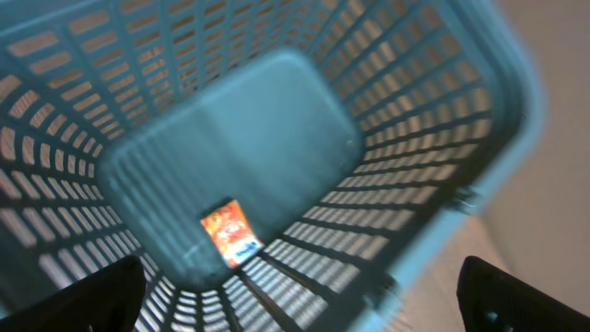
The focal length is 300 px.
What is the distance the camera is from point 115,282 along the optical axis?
3.15 inches

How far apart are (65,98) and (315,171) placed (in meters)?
0.319

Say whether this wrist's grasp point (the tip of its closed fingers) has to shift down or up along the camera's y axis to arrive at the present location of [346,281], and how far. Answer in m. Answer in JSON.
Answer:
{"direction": "down", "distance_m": 0.055}

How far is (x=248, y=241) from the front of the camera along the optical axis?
1.263 ft

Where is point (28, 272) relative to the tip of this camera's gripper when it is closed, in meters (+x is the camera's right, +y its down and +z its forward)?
(-0.151, 0.026, 0.073)

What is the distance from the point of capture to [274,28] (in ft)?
1.341

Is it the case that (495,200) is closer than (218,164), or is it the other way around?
(218,164)

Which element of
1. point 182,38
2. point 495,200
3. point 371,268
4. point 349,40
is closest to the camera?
point 371,268

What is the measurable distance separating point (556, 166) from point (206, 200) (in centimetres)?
53.9

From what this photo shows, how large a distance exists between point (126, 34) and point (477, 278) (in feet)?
0.930

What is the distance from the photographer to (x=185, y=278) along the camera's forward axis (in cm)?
38.4

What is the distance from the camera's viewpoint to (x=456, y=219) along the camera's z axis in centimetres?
23.6

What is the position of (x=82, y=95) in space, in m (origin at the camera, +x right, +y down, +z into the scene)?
(-0.193, -0.064, 0.267)

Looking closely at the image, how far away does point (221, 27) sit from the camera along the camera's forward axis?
0.324m

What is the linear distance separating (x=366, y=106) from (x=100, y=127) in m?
0.351

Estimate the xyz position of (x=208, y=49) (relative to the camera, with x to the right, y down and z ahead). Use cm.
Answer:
(-10.1, -13.6, 34.5)

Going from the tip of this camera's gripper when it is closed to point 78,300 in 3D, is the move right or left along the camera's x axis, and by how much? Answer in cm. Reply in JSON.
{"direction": "left", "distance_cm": 4.8}

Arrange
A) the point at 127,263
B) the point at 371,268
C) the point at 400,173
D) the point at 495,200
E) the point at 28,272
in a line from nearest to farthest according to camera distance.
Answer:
1. the point at 127,263
2. the point at 28,272
3. the point at 371,268
4. the point at 400,173
5. the point at 495,200

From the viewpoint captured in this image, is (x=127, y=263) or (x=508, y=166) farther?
(x=508, y=166)

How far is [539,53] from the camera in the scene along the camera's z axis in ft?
1.398

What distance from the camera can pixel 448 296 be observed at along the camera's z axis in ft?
1.804

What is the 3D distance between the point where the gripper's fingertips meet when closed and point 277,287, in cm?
20.9

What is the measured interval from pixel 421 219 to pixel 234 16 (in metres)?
0.279

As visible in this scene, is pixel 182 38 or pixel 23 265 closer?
pixel 23 265

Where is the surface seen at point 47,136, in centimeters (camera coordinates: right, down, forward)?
(-22.0, -2.6, 26.2)

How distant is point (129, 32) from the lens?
0.793 feet

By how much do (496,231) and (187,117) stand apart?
626 mm
